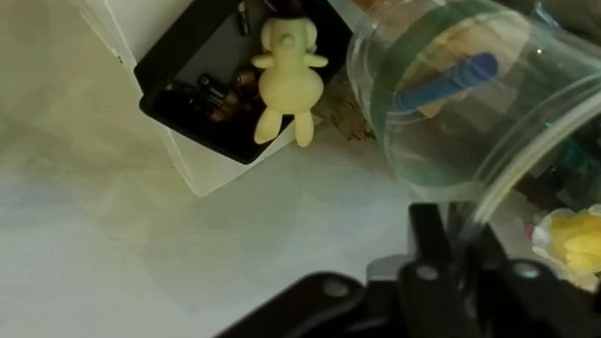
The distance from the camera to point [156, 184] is 78 cm.
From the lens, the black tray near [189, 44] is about 53 cm away.
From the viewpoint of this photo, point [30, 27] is 95 cm away.
